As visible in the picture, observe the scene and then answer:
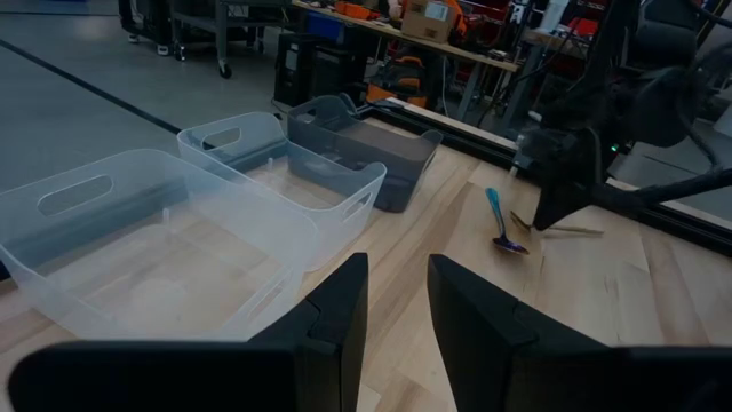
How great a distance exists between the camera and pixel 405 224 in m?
0.469

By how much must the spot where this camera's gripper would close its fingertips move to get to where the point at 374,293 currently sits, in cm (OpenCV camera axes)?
(-0.4, 6.2, 24.7)

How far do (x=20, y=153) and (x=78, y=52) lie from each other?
1.883 meters

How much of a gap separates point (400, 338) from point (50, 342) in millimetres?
255

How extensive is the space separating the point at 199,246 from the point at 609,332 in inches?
16.73

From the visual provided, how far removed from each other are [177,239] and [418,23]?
8.515ft

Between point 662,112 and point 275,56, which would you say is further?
point 275,56

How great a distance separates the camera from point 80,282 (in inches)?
11.56

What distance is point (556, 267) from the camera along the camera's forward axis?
463mm

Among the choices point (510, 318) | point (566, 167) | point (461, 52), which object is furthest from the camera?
point (461, 52)

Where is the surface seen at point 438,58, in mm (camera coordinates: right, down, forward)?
(522, -1122, 2752)

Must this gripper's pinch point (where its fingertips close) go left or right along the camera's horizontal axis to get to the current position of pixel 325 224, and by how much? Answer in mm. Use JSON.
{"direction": "left", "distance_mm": 50}

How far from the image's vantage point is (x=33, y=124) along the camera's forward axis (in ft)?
6.745

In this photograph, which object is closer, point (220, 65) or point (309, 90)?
point (309, 90)

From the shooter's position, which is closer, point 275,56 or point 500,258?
point 500,258

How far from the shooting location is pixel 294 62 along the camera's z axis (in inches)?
116.33

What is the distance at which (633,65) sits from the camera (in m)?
0.414

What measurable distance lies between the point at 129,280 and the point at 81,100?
9.300 ft

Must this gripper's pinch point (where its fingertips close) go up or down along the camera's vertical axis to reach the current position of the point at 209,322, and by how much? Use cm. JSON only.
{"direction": "down", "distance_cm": 7.0}

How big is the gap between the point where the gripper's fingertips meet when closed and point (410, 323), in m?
0.243

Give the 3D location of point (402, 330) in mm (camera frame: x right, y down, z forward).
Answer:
(30, 107, 328)

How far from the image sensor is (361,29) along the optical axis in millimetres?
2782

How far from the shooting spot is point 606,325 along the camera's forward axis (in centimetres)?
39.0

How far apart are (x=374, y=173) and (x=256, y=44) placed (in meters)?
4.371

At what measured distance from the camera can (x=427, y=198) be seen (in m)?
0.539

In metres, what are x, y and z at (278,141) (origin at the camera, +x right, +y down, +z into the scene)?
(-0.122, -0.092, 0.502)

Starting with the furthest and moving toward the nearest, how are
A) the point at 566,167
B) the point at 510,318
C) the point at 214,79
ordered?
the point at 214,79 > the point at 566,167 > the point at 510,318
